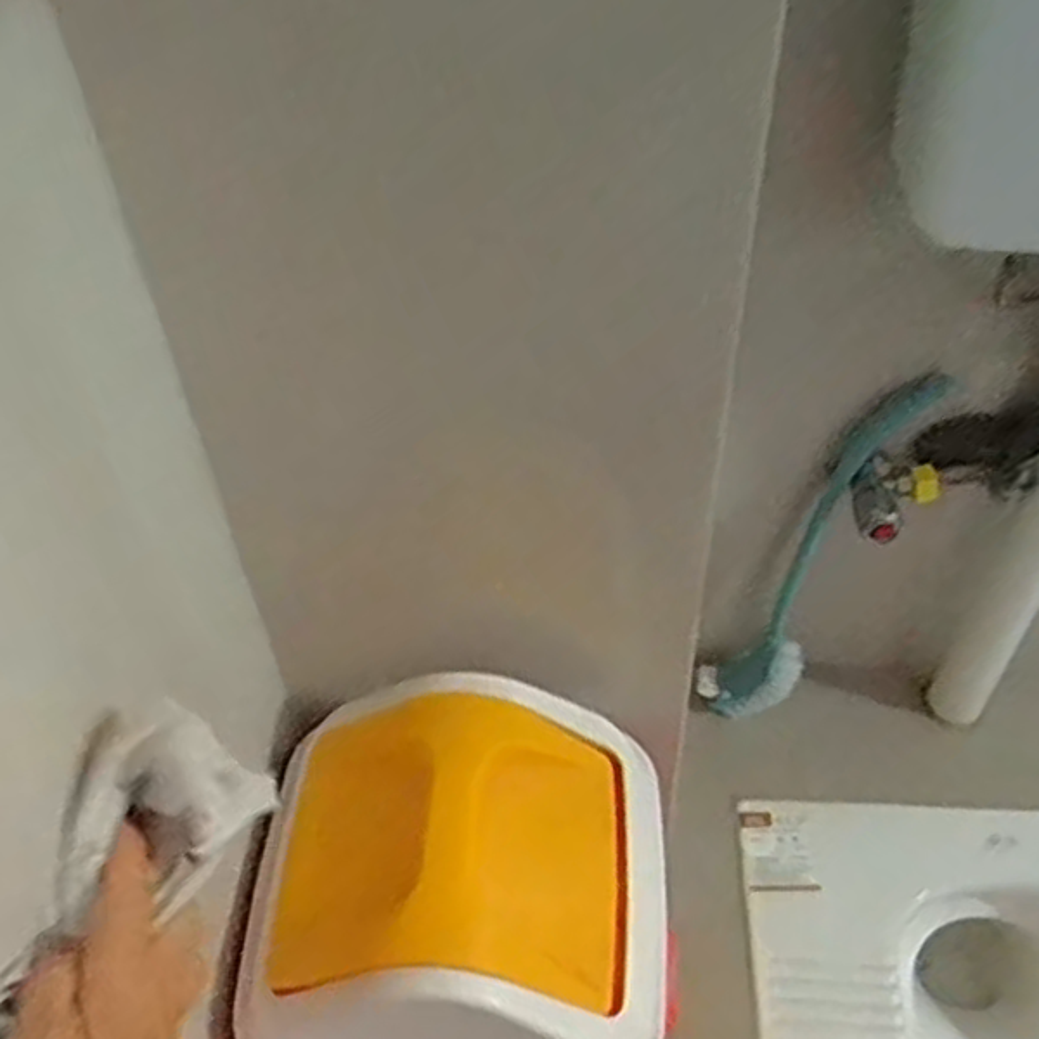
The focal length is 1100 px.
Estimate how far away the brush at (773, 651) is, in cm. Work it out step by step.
Edge pixels: (940, 372), (722, 717)
Physical size parallel to the image plane ~ 34.1 cm
Size in the image = sqrt((940 - 722)**2 + (717 - 372)**2) = 408 px
Distance from the camera = focal length * physical size / size in the image = 1100 * 34.1 / 408 = 91.9 cm
